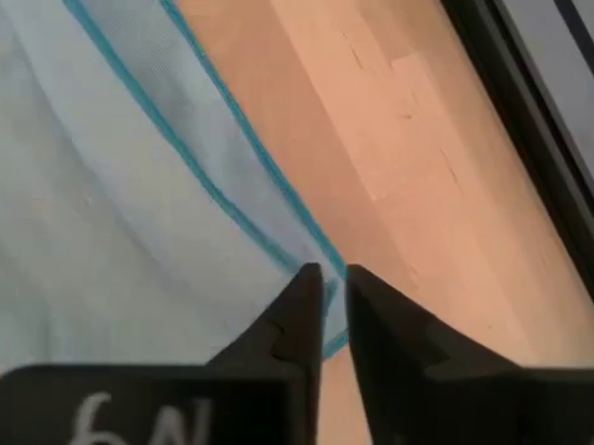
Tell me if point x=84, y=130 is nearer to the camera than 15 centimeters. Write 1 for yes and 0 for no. 0
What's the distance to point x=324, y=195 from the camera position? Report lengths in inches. It's roughly 8.5 inches from the lens.
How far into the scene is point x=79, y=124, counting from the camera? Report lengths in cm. It's roughly 18.7 centimeters from the lens.
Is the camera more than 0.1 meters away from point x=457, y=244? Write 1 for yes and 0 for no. 1
